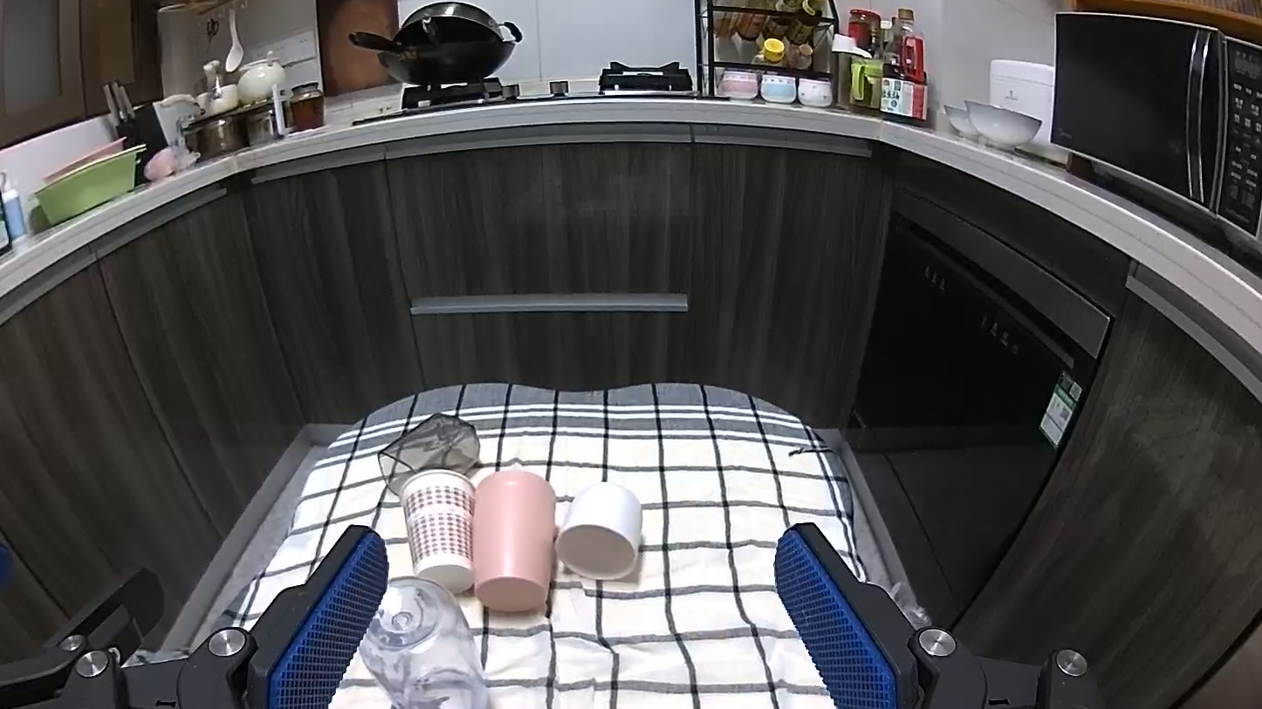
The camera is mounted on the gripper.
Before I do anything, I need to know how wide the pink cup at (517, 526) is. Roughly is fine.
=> ~66 mm
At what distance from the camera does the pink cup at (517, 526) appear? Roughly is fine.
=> ~425 mm
